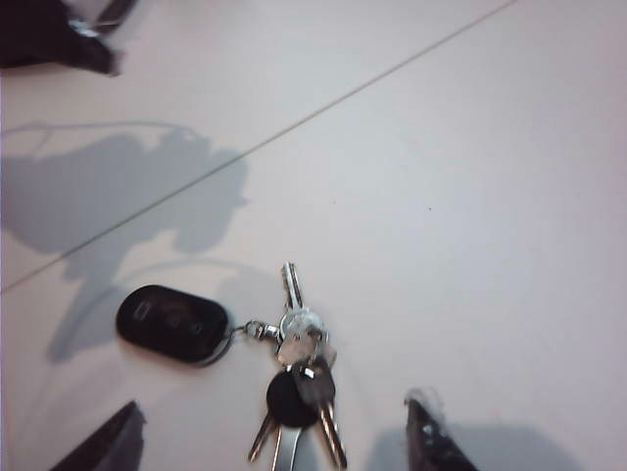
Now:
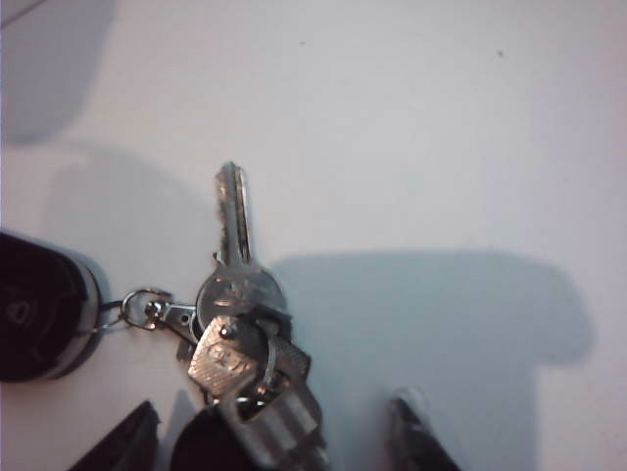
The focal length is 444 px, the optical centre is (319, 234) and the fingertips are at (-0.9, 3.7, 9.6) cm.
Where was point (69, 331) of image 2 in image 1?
[220, 336]
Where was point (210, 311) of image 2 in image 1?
[287, 328]
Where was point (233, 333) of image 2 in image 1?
[298, 337]
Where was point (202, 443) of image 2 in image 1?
[283, 385]
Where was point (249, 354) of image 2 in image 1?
[306, 348]
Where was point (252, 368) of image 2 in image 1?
[307, 355]
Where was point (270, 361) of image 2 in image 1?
[315, 350]
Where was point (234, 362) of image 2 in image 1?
[299, 351]
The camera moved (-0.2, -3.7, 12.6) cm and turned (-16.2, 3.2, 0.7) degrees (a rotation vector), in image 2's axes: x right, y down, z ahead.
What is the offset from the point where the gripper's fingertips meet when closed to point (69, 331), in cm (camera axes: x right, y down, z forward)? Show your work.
In image 1: (220, 336)
Lens distortion: small
Corrected for the turn = (220, 336) rotated by (16.2, -3.2, -0.7) degrees = (197, 211)
Disparity in x = 197 - 69 = 128 px
Pixels from centre = 197 - 319 = -122 px
Depth = (focal length * move right - pixels from centre * move ahead) / disparity = (444 * (-0.2) - (-122) * 12.6) / 128 = (-88.8 - (-1537.2)) / 128 = 1448.4 / 128 = 11.3 cm
Right of the camera = (x - centre x) * depth / focal length = (69 - 319) * 11.3 / 444 = -6.4 cm
Down from the camera = (y - centre y) * depth / focal length = (331 - 234) * 11.3 / 444 = 2.5 cm
Offset = (right, down, depth) - fingertips = (-6.4, 2.5, 11.3) - (-0.9, 3.7, 9.6) = (-5.5, -1.2, 1.7) cm
Would closing now pinch that exact spot? no
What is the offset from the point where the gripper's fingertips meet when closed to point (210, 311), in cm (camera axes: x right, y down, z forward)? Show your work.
In image 1: (287, 328)
Lens distortion: small
Corrected for the turn = (287, 328) rotated by (16.2, -3.2, -0.7) degrees = (263, 202)
Disparity in y = 202 - 311 = -109 px
Pixels from centre = 202 - 234 = -32 px
Depth = (focal length * move down - pixels from centre * move ahead) / disparity = (444 * (-3.7) - (-32) * 12.6) / (-109) = (-1642.8 - (-403.2)) / (-109) = -1239.6 / (-109) = 11.4 cm
Right of the camera = (x - centre x) * depth / focal length = (210 - 319) * 11.4 / 444 = -2.8 cm
Down from the camera = (y - centre y) * depth / focal length = (311 - 234) * 11.4 / 444 = 2.0 cm
Offset = (right, down, depth) - fingertips = (-2.8, 2.0, 11.4) - (-0.9, 3.7, 9.6) = (-1.9, -1.7, 1.8) cm
Would closing now pinch that exact spot? no
